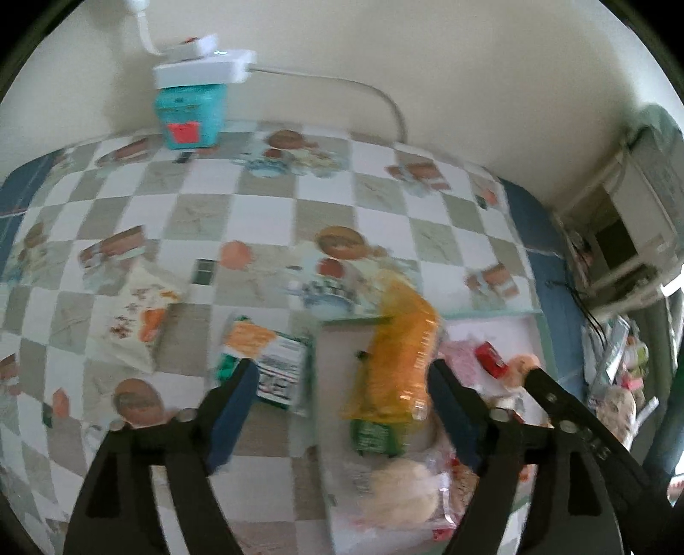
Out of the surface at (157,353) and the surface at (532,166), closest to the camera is the surface at (157,353).
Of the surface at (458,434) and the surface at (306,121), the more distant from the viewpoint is the surface at (306,121).
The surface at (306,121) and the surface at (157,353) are 34.0 cm apart.
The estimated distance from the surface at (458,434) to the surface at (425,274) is 20.9 cm.
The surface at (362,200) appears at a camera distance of 28.4 cm.
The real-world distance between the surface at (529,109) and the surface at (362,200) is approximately 34.6 cm.
